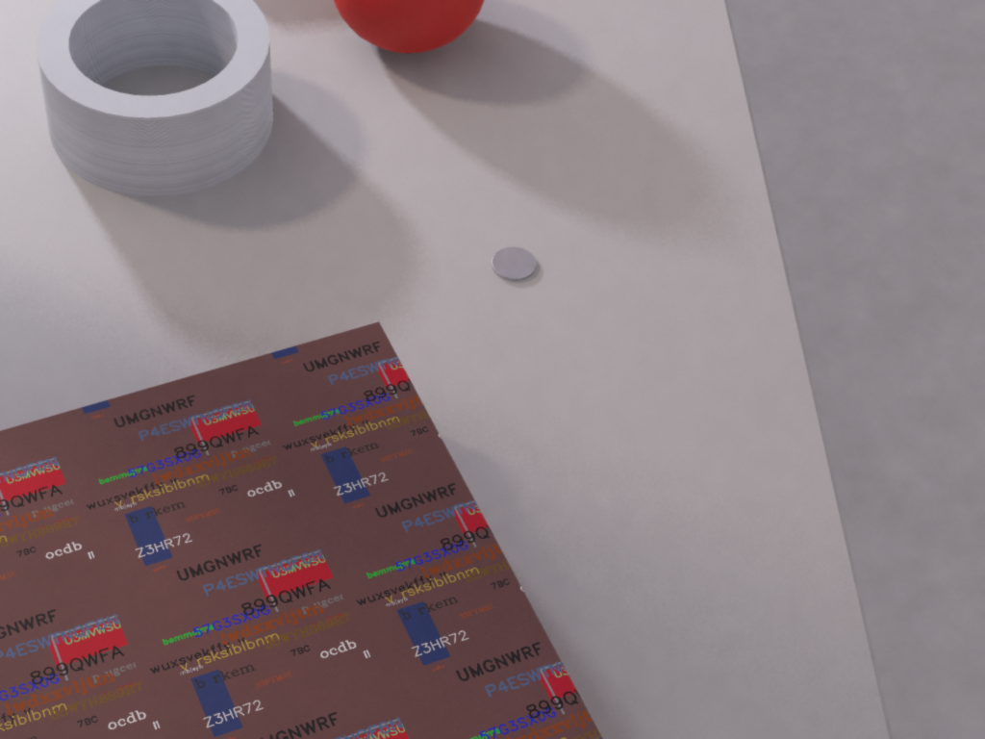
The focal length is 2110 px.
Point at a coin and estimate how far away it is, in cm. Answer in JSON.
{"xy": [514, 264], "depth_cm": 93.3}
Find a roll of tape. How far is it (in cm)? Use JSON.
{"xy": [156, 127], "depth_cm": 92.2}
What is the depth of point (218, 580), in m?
0.75
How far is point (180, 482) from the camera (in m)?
0.78
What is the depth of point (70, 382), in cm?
87.9
